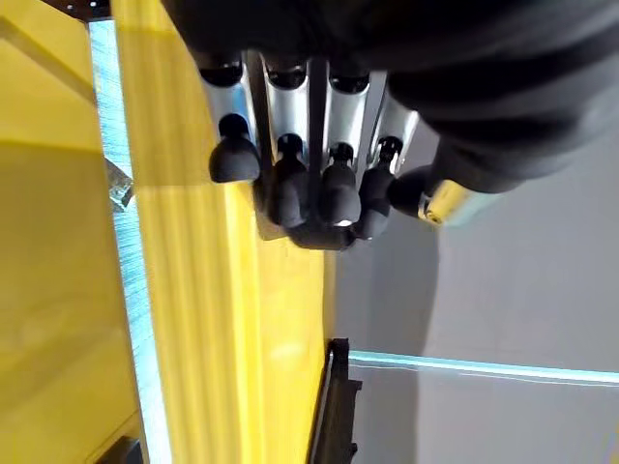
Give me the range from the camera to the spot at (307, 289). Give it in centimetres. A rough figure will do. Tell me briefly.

Depth: 27 centimetres.

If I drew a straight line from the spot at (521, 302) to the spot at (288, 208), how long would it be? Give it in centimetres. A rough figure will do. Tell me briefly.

It comes to 79 centimetres.

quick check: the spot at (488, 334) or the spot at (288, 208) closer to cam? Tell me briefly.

The spot at (288, 208), I think.

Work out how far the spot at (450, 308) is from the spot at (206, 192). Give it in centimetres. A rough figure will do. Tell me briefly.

Roughly 73 centimetres in a straight line.

